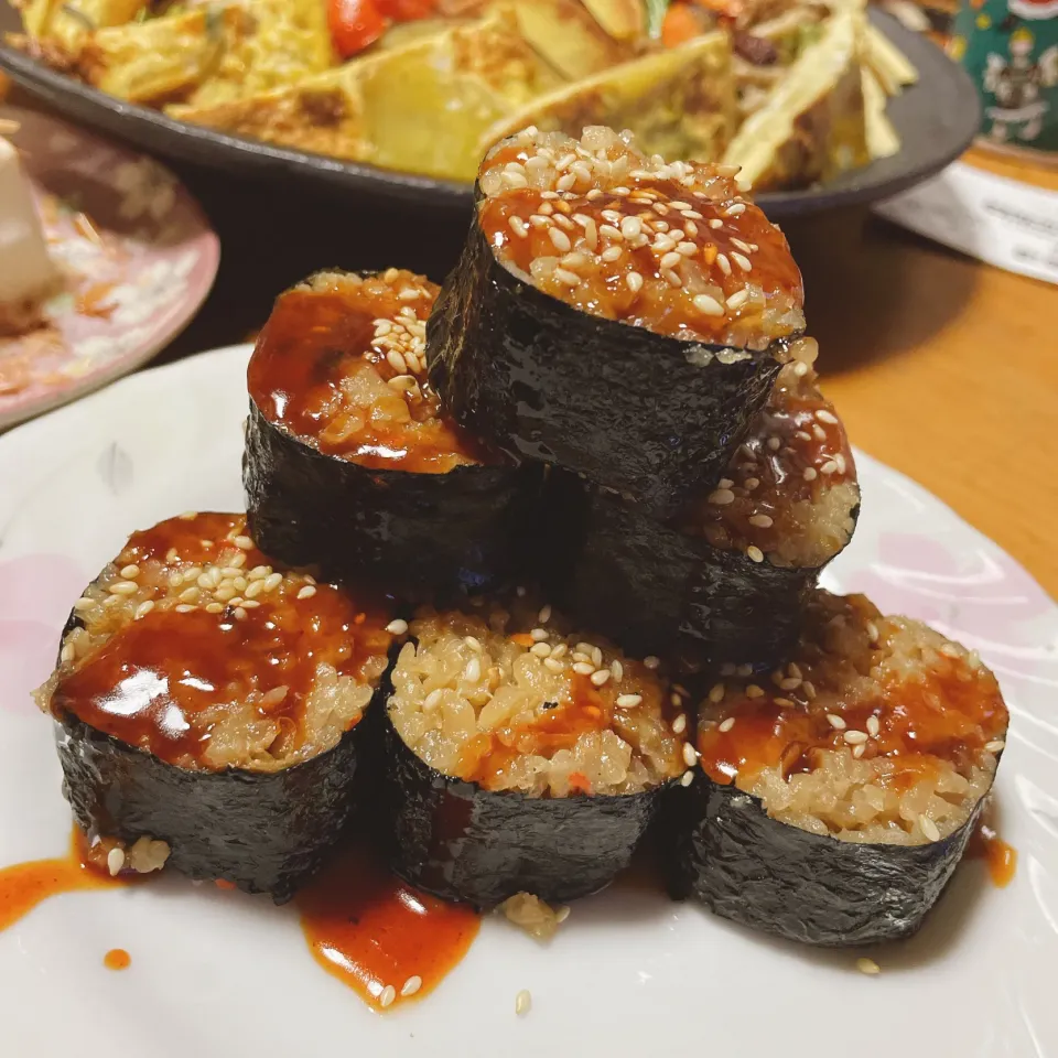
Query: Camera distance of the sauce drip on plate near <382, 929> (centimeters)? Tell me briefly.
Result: Somewhere near 19.1 centimetres.
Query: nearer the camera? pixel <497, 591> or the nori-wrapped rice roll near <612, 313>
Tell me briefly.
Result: Closer: the nori-wrapped rice roll near <612, 313>
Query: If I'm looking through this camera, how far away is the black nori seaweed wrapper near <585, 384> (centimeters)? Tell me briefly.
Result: Its depth is about 17.2 centimetres.
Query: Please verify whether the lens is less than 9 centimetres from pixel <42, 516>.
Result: Nope
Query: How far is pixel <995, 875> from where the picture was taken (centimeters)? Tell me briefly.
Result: Estimated at 19.5 centimetres.
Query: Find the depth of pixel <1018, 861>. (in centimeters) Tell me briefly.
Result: Maybe 19.6 centimetres.
